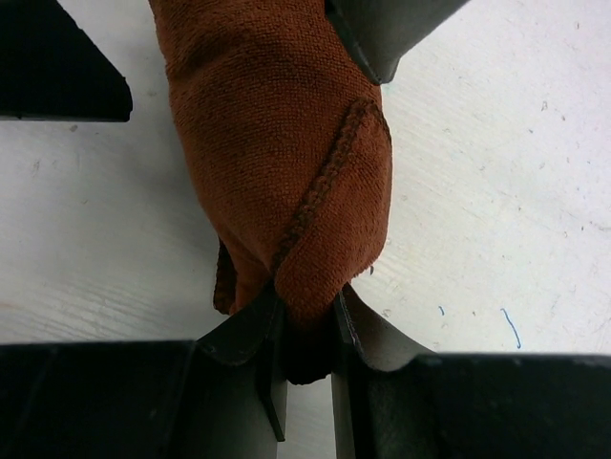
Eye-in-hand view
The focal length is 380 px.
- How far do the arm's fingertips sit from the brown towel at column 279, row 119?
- About 65 millimetres
